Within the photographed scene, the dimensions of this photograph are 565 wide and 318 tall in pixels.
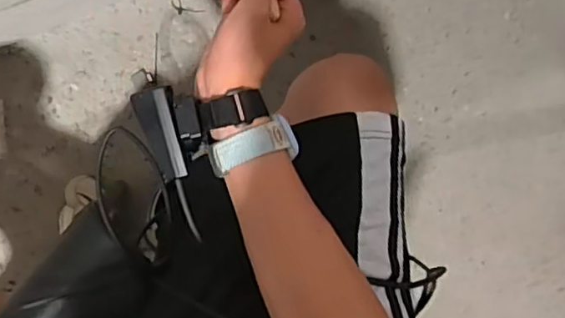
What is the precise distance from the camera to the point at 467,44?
3.516 ft

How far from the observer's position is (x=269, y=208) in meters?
0.425

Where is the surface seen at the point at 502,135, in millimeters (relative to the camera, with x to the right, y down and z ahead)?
(378, -49, 1113)

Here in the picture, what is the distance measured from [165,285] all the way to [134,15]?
0.571 metres

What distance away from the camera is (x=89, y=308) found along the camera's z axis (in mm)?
502

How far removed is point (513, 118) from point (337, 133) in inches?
28.47

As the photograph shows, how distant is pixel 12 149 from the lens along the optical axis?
34.73 inches

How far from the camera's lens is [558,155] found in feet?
3.744

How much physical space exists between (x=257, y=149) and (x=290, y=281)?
0.305ft

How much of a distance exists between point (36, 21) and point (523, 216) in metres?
0.904

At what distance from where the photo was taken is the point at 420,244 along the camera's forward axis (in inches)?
42.48

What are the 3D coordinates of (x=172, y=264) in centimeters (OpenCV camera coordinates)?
(-9.5, 8.6, 48.9)

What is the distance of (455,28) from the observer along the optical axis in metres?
1.065

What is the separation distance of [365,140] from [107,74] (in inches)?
22.38

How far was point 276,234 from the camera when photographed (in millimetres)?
424

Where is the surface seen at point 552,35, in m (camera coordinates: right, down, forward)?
(0.474, -0.230, 1.125)

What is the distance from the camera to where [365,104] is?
517mm
